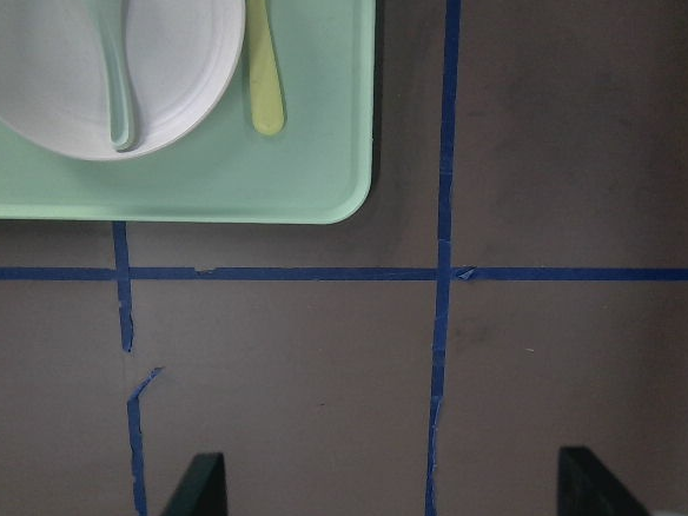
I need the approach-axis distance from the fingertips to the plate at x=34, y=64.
about 234 mm
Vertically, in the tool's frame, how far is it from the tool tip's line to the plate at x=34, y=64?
up 174 mm
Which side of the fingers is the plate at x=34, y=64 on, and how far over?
left 231 mm
